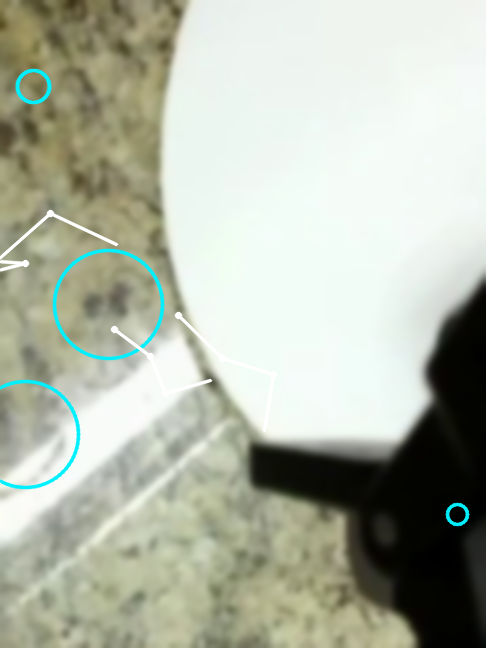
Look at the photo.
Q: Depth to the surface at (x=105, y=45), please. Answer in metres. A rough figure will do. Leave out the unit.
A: 0.39
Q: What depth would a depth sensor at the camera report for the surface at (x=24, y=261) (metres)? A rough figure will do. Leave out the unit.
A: 0.38
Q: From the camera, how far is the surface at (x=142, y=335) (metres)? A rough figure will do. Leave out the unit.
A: 0.39
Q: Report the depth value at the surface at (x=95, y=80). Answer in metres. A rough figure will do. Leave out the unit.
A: 0.39
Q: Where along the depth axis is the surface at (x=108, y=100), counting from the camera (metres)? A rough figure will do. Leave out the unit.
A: 0.39
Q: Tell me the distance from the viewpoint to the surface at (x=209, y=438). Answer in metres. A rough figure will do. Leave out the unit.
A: 0.40
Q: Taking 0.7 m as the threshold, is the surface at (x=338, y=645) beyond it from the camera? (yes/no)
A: No
